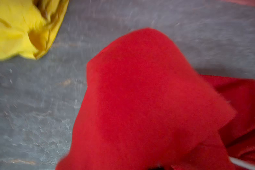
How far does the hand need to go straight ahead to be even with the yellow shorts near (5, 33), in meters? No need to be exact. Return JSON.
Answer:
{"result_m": 0.26}
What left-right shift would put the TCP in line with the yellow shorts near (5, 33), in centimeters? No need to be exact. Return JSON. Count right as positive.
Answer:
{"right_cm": -31}
